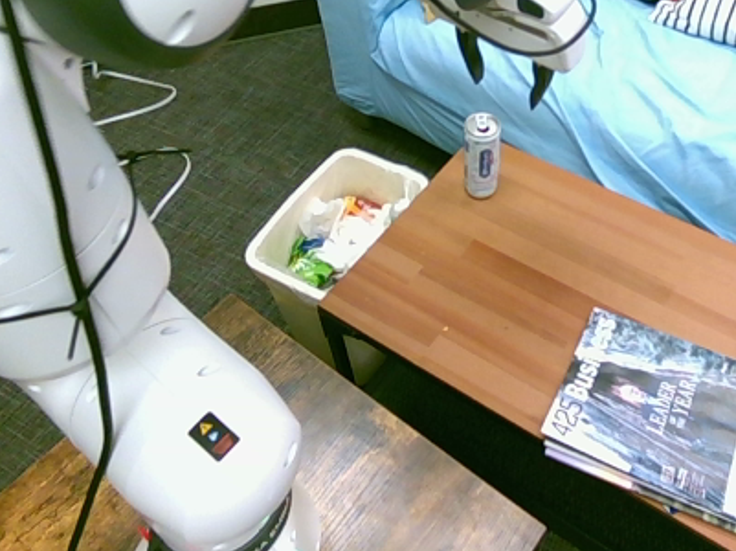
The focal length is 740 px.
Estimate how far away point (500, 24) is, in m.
0.810
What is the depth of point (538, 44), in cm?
79.2
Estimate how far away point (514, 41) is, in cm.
81.3
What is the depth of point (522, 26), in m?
0.792
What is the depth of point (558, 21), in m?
0.750
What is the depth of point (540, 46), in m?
0.792
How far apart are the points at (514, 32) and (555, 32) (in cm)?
6.5
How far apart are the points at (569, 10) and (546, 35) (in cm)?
3.7
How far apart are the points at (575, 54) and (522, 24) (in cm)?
6.5
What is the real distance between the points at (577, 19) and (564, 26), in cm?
2.0
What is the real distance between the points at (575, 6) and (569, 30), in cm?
2.7
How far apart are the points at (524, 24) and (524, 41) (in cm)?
2.1
